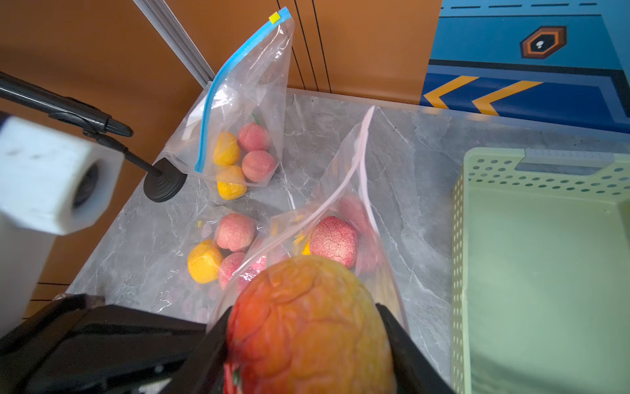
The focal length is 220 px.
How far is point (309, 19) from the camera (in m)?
0.412
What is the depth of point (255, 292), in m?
0.074
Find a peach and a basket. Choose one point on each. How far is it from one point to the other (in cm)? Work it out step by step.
Peach: pixel (306, 317), depth ≈ 6.4 cm
Basket: pixel (545, 273), depth ≈ 28.6 cm
Difference in the image plane ≈ 31.5 cm
Depth difference = 28.6 − 6.4 = 22.2 cm
Total distance = √(difference in the image plane² + depth difference²) = √(31.5² + 22.2²) = 38.5 cm
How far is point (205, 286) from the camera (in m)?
0.409
